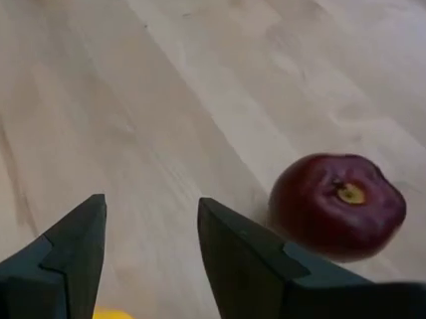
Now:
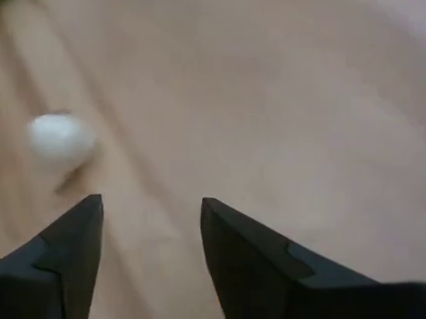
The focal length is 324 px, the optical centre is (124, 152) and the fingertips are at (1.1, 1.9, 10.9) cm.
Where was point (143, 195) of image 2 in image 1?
[17, 223]
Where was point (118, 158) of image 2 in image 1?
[5, 189]
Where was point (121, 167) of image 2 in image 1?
[6, 197]
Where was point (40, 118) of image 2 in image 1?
out of view
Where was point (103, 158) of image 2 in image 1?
out of view
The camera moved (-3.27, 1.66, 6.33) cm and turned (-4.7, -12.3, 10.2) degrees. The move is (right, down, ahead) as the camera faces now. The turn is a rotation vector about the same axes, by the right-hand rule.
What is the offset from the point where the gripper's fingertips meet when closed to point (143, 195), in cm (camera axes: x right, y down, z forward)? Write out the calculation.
Same point in image 1: (17, 223)
Lens distortion: small
Without the rotation = (17, 223) rotated by (4.7, 12.3, -10.2) degrees = (102, 204)
Shift in x = 102 - 143 = -41 px
Pixels from centre = 102 - 124 = -22 px
Depth = (focal length * move right - pixels from centre * move ahead) / shift = (324 * (-3.27) - (-22) * 6.33) / (-41) = (-1059.48 - (-139.26)) / (-41) = -920.22 / (-41) = 22.4 cm
Right of the camera = (x - centre x) * depth / focal length = (143 - 124) * 22.4 / 324 = 1.3 cm
Down from the camera = (y - centre y) * depth / focal length = (195 - 152) * 22.4 / 324 = 3.0 cm
Offset = (right, down, depth) - fingertips = (1.3, 3.0, 22.4) - (1.1, 1.9, 10.9) = (0.2, 1.1, 11.5) cm
Would closing now pinch that exact spot? no
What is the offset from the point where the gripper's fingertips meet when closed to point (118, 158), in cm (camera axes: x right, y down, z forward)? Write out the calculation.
Same point in image 1: (5, 189)
Lens distortion: small
Without the rotation = (5, 189) rotated by (4.7, 12.3, -10.2) degrees = (85, 174)
Shift in x = 85 - 118 = -33 px
Pixels from centre = 85 - 124 = -39 px
Depth = (focal length * move right - pixels from centre * move ahead) / shift = (324 * (-3.27) - (-39) * 6.33) / (-33) = (-1059.48 - (-246.87)) / (-33) = -812.61 / (-33) = 24.6 cm
Right of the camera = (x - centre x) * depth / focal length = (118 - 124) * 24.6 / 324 = -0.5 cm
Down from the camera = (y - centre y) * depth / focal length = (158 - 152) * 24.6 / 324 = 0.5 cm
Offset = (right, down, depth) - fingertips = (-0.5, 0.5, 24.6) - (1.1, 1.9, 10.9) = (-1.6, -1.4, 13.7) cm
Would closing now pinch that exact spot? no
